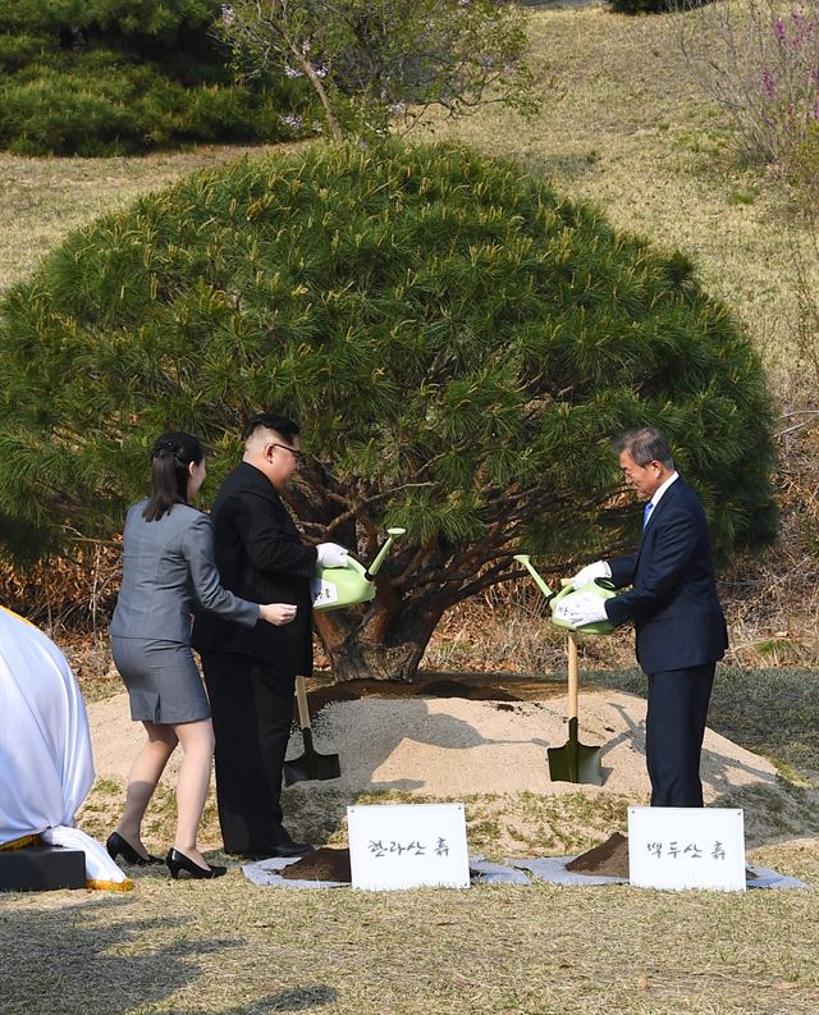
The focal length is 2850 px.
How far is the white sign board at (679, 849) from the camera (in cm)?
956.1
